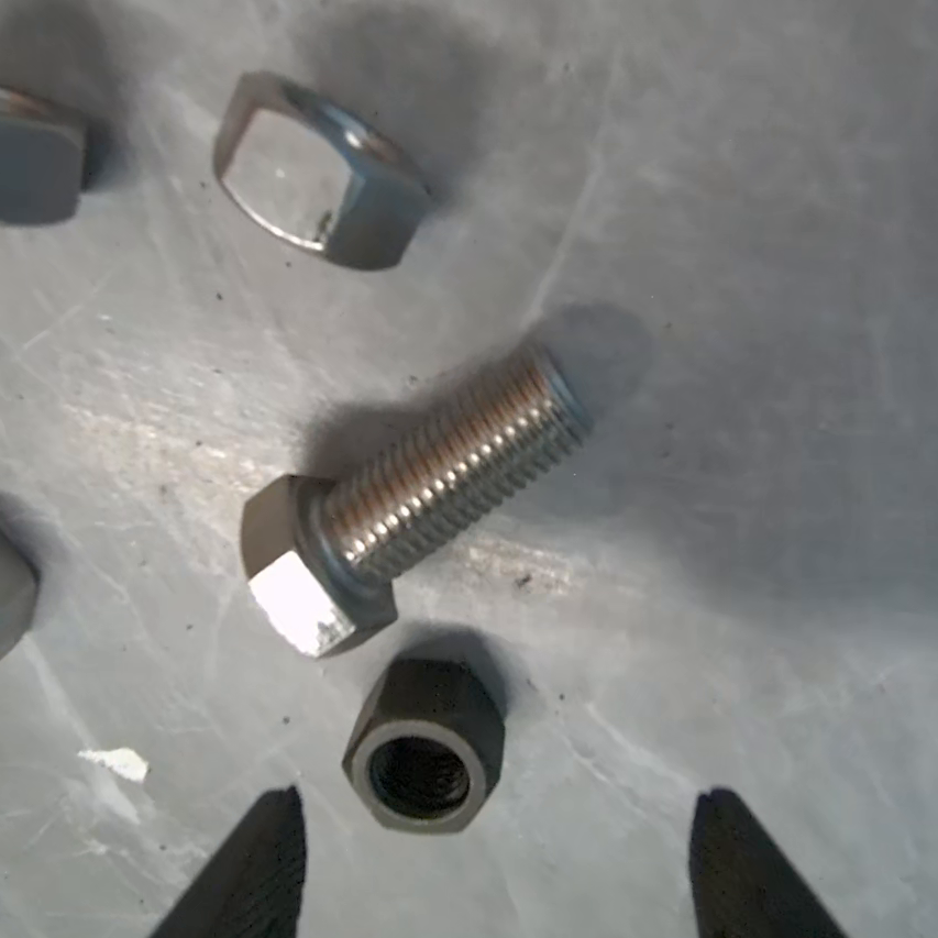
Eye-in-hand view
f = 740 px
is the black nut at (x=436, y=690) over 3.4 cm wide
No.
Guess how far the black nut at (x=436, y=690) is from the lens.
12.1 cm.
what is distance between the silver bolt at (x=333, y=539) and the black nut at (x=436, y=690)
3.5 cm.
